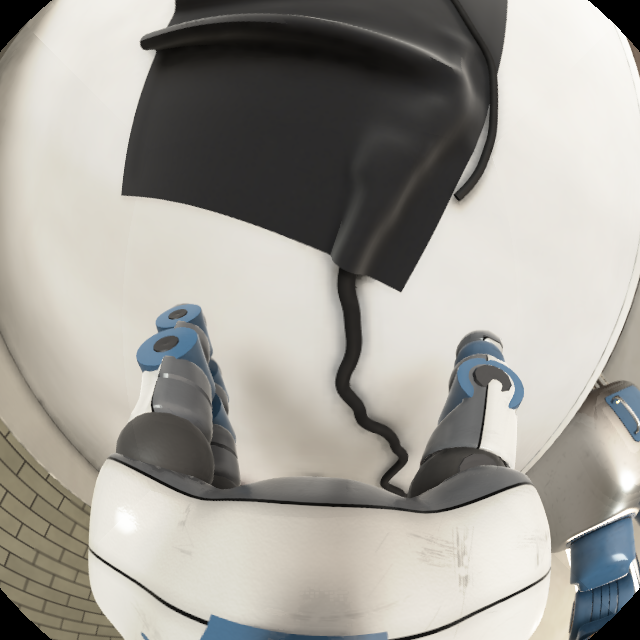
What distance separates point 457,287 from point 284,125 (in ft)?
0.52

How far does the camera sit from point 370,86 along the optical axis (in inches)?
4.02

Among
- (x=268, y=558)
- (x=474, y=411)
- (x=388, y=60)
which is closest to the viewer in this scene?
(x=268, y=558)

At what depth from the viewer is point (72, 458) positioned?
0.42 metres

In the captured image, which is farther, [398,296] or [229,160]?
[398,296]

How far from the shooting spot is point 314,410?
0.751 feet

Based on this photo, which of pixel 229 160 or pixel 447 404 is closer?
pixel 447 404

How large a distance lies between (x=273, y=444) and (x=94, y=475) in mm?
845

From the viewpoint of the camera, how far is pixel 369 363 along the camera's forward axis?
19.8 cm

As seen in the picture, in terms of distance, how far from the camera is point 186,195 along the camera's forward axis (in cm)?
13.9

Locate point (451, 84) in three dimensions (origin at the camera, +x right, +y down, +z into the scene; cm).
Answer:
(7.8, -13.9, 8.7)

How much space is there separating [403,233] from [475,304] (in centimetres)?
8.1

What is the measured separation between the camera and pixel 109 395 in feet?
0.85

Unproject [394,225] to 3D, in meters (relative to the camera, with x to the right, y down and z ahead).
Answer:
(0.046, -0.058, 0.143)

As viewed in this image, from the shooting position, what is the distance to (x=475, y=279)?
158 mm

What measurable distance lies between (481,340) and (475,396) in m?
0.04

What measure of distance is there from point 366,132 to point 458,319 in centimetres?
14.7

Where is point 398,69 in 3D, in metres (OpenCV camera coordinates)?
(0.046, -0.147, 0.090)

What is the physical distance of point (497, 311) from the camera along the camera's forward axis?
0.553 ft

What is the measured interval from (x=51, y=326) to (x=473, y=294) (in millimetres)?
500

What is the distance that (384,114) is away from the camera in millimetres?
109

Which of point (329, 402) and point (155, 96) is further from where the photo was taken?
point (329, 402)

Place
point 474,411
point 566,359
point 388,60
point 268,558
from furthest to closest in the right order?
point 566,359 > point 388,60 > point 474,411 > point 268,558
